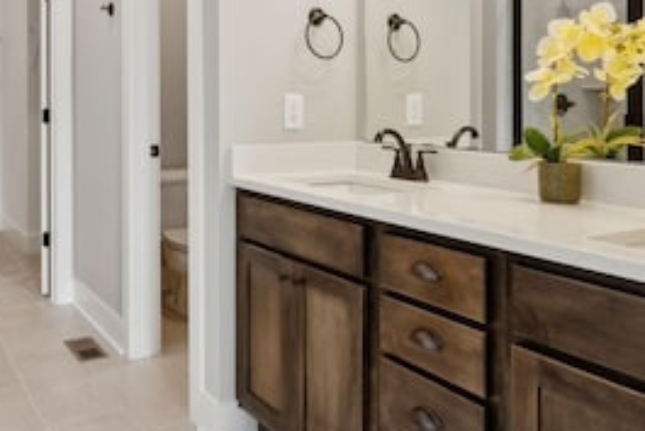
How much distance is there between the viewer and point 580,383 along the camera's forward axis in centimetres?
135

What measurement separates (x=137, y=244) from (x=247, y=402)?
36.9 inches

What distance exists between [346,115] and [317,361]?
91cm

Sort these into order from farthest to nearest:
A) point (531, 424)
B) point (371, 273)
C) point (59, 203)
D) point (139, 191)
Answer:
1. point (59, 203)
2. point (139, 191)
3. point (371, 273)
4. point (531, 424)

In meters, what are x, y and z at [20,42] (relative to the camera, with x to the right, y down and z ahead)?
(-2.41, -1.37, 4.83)

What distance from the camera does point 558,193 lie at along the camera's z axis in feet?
6.14

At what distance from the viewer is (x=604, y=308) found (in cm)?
129

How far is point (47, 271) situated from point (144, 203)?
117 centimetres

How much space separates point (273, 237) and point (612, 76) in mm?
1033

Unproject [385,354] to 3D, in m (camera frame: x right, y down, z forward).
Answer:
(0.14, 0.33, 1.79)

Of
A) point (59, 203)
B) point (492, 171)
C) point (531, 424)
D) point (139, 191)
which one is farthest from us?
point (59, 203)

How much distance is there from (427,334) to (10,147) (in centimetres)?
463

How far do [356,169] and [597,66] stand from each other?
3.02ft

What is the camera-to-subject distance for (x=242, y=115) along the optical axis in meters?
2.20

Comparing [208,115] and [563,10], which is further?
[208,115]

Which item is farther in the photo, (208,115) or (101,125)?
(101,125)

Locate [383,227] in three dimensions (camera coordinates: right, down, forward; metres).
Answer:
(0.14, 0.02, 1.75)

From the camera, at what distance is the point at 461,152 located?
2.21m

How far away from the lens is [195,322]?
241 cm

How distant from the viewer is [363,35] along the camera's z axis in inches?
95.4

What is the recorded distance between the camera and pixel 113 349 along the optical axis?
3090mm

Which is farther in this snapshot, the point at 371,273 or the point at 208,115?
the point at 208,115

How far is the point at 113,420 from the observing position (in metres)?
2.47
